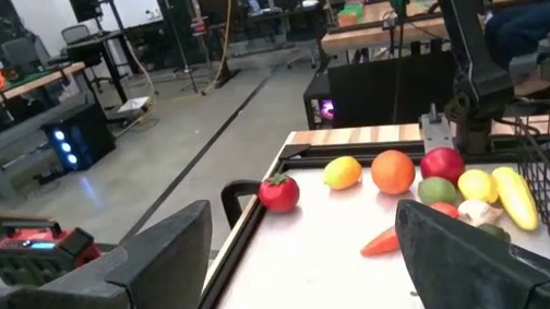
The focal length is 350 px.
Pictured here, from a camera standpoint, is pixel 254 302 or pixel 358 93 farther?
pixel 358 93

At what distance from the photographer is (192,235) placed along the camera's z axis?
0.279 ft

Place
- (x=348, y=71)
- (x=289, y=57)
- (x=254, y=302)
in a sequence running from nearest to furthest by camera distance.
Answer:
(x=254, y=302) → (x=348, y=71) → (x=289, y=57)

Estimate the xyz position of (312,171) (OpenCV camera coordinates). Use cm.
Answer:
(7.7, 3.6, 73.1)

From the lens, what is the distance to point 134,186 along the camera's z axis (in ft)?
8.864

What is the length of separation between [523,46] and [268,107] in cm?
216.7

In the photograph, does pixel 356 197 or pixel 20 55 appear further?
pixel 20 55

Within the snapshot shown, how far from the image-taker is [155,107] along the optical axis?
442.8 cm

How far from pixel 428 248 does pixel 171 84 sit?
17.722ft

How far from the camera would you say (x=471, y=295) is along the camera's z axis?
72mm

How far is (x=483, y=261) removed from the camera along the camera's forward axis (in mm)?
69

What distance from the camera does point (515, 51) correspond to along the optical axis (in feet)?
6.603

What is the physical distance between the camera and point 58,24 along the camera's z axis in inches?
167.53

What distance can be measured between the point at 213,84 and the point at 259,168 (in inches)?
95.97

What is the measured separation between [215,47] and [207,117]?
1.624 metres

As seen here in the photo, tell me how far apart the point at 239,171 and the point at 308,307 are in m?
2.122

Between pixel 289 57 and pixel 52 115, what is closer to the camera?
pixel 52 115

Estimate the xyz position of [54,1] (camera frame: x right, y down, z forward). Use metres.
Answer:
(-2.707, -1.870, 4.256)

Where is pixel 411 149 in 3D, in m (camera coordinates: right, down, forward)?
(0.276, -0.011, 0.715)

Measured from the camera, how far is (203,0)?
3989mm

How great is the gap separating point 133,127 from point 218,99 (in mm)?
1012

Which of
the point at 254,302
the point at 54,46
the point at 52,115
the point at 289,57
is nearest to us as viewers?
the point at 254,302

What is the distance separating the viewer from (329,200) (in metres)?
0.637
